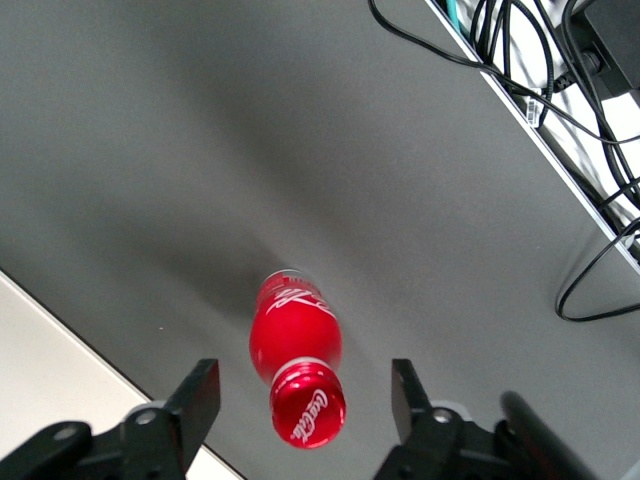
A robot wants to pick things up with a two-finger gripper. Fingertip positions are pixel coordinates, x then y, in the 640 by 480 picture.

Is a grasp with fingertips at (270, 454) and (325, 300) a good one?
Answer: Yes

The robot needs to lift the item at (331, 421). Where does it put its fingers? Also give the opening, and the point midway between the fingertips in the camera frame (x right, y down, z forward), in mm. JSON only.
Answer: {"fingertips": [[242, 393], [356, 362]], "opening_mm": 50, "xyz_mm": [-10, 59, 165]}

